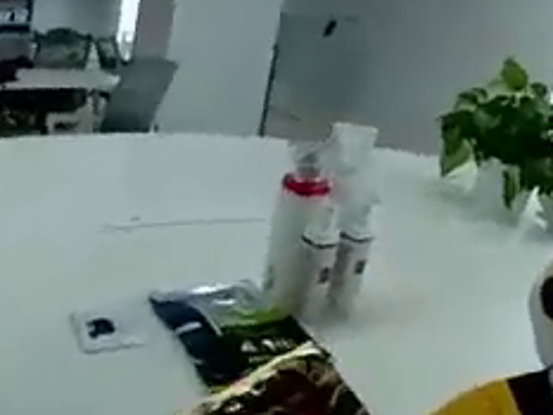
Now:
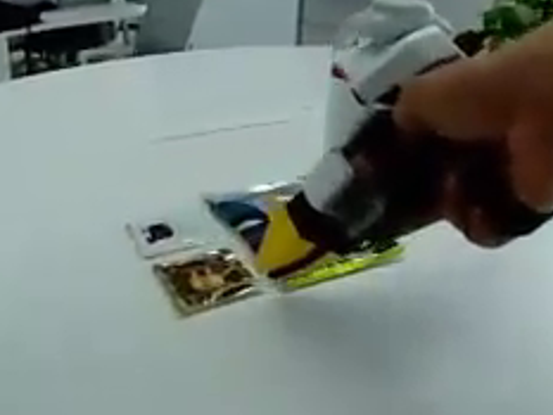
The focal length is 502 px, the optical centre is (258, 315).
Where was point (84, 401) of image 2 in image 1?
out of view
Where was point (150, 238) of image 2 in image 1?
[93, 332]
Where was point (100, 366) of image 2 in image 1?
out of view
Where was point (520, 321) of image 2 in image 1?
out of view
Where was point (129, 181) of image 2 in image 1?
[82, 267]
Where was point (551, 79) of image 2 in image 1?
moved
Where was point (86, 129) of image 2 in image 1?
[47, 205]
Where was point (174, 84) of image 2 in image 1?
[136, 167]
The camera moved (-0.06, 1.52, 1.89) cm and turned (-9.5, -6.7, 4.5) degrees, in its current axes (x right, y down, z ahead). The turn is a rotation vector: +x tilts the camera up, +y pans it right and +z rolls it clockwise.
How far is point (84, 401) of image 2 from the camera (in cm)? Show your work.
Match in image 1: out of view, so can't triangulate
Depth ~ 26.9 cm
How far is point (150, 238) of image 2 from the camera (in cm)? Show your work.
Match in image 1: (93, 332)
Lens distortion: too large to triangulate
Depth ~ 40.2 cm
